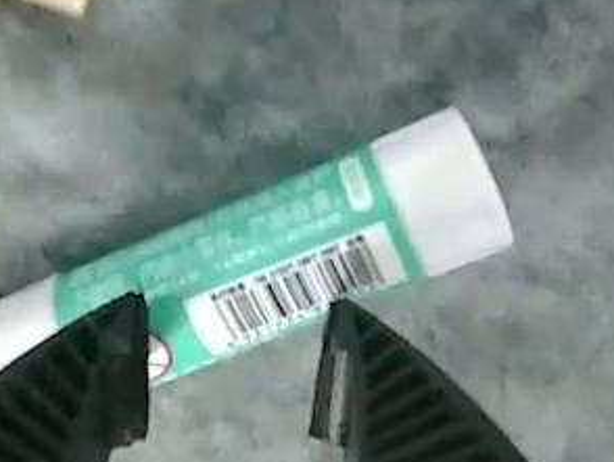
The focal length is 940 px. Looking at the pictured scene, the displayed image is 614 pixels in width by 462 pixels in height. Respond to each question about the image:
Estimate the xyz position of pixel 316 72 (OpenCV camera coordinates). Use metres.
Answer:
(0.001, -0.021, 0.126)

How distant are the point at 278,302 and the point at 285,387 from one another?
0.038 m

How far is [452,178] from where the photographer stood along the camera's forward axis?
11.6 centimetres

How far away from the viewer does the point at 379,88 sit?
128mm

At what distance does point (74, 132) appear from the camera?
0.127 metres

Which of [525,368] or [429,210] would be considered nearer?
[429,210]

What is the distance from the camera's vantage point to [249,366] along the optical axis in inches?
5.95

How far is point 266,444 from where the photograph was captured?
0.524 ft

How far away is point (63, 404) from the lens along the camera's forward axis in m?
0.107

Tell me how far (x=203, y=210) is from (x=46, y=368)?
0.119 ft

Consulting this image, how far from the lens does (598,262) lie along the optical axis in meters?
0.145

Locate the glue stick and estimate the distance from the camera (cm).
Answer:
(243, 266), 11.8 cm

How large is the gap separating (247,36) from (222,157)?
18mm

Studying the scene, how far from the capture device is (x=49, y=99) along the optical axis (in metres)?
0.124

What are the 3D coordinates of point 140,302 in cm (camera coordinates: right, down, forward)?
(-2.1, 0.9, 11.8)

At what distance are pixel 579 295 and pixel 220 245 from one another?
6.0 centimetres

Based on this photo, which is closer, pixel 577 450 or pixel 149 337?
pixel 149 337
